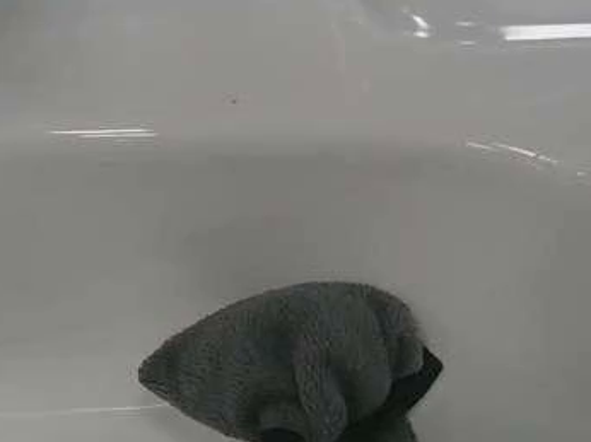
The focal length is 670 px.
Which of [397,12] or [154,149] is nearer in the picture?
[154,149]

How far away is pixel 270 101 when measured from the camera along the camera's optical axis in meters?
0.203

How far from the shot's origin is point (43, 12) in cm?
23.5

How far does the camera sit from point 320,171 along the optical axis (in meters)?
0.190

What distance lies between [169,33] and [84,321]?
3.94 inches

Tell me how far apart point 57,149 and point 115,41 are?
48 millimetres

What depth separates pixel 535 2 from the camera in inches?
8.12

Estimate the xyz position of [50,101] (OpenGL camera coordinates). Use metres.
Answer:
(-0.076, 0.037, -0.208)

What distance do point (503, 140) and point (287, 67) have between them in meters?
0.071

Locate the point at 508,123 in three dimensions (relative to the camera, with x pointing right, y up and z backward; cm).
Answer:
(5.8, 2.6, -18.6)

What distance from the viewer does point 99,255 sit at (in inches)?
8.12

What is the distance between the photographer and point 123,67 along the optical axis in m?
0.217

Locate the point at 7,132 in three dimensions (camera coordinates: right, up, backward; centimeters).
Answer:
(-8.7, 2.7, -20.0)

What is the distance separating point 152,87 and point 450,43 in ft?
0.303

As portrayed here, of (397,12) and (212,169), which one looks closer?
(212,169)

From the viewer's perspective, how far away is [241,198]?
0.194 metres

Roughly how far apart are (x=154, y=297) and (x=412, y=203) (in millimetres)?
85

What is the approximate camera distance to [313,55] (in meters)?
0.216

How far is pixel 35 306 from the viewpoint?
8.44 inches

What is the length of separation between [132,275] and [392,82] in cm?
9.9
